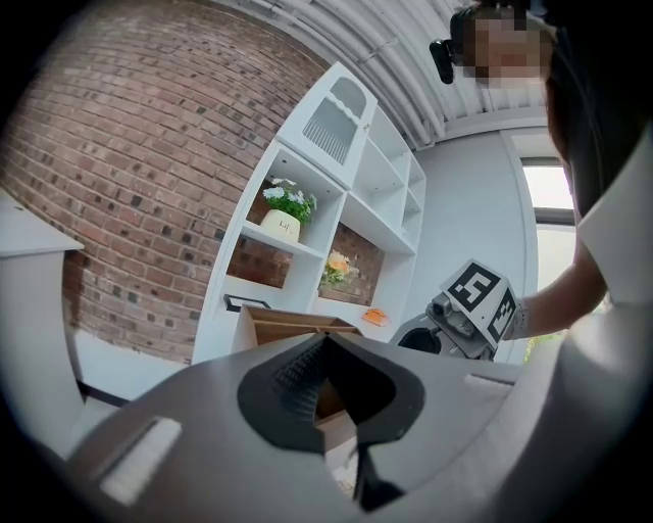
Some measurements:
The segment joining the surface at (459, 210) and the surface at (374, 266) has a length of 90cm.
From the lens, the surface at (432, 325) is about 18cm away.
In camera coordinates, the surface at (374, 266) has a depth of 122cm.
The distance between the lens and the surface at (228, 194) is 56cm.
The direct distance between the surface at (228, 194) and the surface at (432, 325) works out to 77cm.
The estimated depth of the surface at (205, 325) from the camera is 28cm.
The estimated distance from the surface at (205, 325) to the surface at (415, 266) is 142cm.
